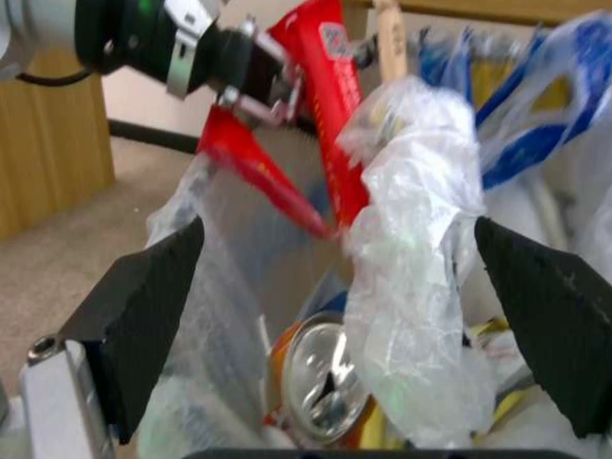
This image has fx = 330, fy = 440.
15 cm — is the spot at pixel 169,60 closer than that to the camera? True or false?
False
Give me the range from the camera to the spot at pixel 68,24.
About 19.2 cm
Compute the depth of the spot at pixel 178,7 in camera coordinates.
About 19.9 cm
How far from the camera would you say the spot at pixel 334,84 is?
About 20.3 cm
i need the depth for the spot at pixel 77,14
About 19.0 cm
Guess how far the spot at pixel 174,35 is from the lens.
About 20.7 cm
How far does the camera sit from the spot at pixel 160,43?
About 20.9 cm
